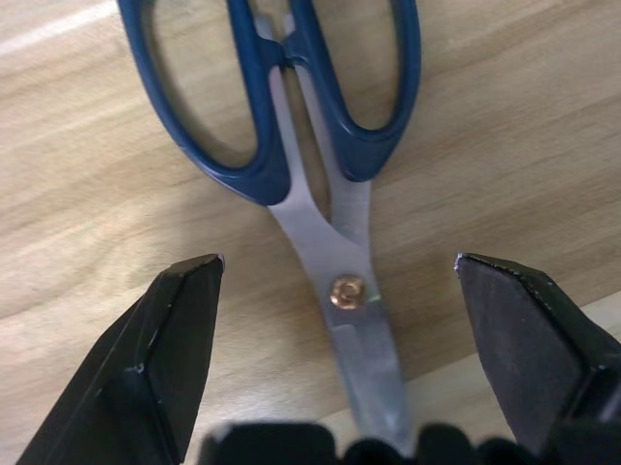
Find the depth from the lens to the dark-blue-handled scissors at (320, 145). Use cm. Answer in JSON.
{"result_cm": 11.4}
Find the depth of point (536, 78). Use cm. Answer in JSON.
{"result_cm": 11.7}
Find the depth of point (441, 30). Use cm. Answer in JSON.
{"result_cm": 11.6}
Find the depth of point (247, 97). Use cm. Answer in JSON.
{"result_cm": 11.4}
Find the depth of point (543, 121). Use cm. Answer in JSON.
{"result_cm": 11.7}
